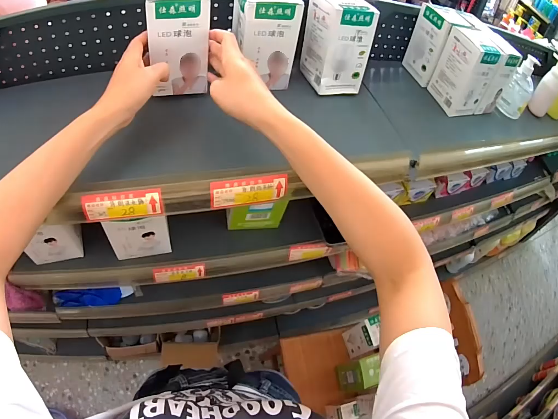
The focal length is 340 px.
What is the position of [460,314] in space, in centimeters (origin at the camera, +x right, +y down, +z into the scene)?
(51.9, 29.9, 81.4)

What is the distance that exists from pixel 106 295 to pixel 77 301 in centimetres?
8.0

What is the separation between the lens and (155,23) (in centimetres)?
35.1

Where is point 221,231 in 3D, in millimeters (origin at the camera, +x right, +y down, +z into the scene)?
(-111, 42, 643)

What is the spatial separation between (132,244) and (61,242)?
125mm

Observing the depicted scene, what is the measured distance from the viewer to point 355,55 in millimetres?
481

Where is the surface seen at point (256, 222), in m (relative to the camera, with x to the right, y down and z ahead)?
(-0.041, 0.023, 0.635)

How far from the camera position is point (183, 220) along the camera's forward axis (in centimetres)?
60.2

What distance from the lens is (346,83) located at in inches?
20.56

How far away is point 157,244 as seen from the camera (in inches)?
21.25

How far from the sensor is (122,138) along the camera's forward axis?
42.8 cm

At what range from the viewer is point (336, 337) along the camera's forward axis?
1.175 meters

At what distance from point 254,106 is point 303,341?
95.4 centimetres

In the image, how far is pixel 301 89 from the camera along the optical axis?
546mm

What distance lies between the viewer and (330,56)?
47.1 cm
